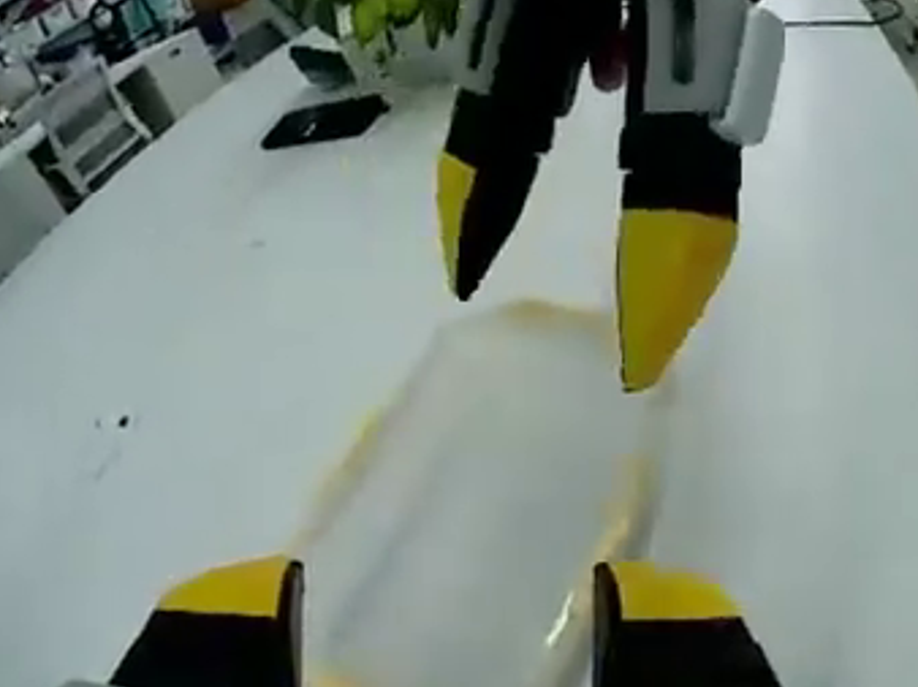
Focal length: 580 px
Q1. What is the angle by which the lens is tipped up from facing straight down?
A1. About 46°

